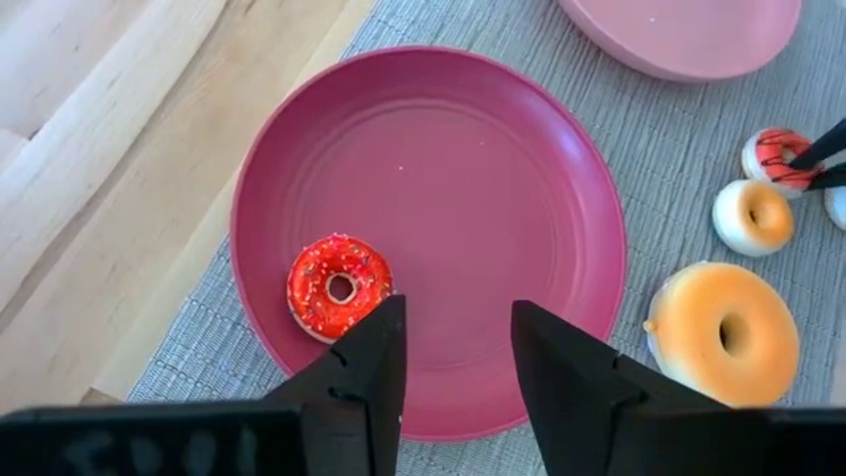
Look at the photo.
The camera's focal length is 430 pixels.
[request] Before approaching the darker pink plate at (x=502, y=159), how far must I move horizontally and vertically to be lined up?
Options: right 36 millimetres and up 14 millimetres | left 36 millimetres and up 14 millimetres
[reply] right 36 millimetres and up 14 millimetres
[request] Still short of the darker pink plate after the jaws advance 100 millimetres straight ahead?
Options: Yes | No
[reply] Yes
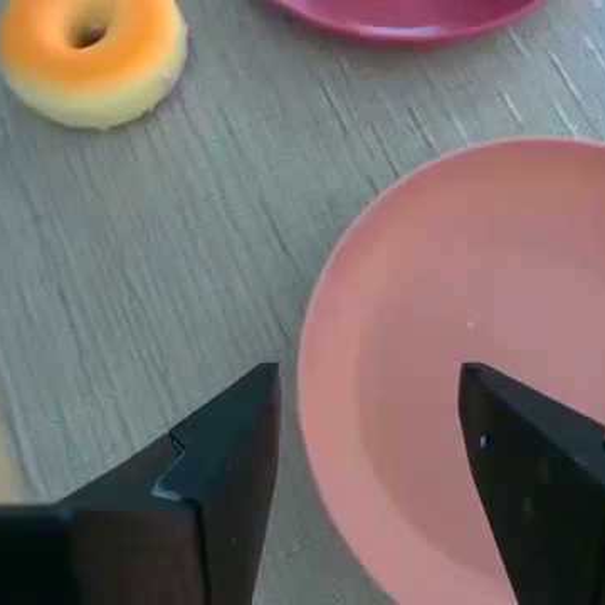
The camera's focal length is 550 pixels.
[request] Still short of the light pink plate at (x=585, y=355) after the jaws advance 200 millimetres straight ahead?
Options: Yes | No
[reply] No
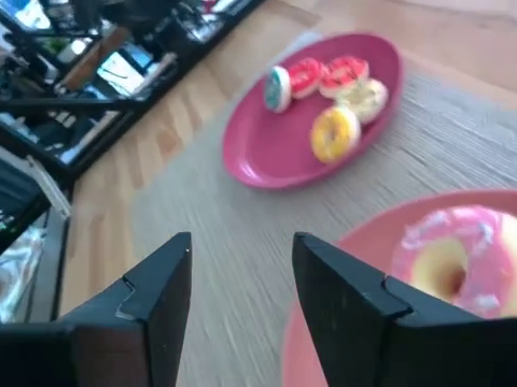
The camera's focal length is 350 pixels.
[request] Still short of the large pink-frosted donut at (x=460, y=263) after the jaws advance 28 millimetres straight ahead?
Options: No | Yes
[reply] Yes
